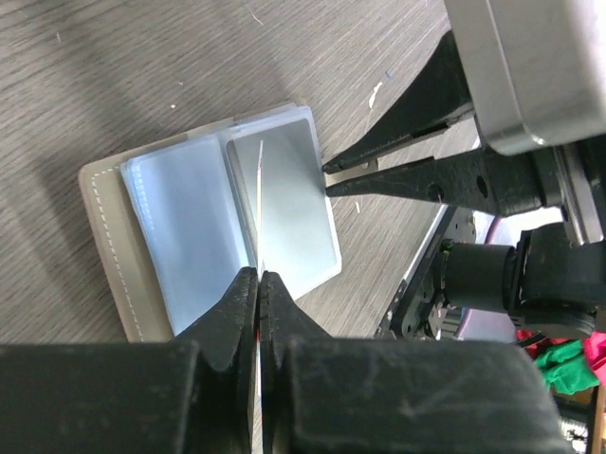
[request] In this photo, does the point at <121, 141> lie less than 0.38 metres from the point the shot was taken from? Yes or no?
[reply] yes
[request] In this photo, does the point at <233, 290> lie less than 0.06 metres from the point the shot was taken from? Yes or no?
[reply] no
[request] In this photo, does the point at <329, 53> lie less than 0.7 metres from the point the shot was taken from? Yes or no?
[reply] yes
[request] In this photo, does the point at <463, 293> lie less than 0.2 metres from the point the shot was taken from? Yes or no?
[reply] no
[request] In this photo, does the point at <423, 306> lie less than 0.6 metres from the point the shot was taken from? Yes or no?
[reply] yes
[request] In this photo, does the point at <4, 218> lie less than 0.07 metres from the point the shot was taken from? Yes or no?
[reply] no
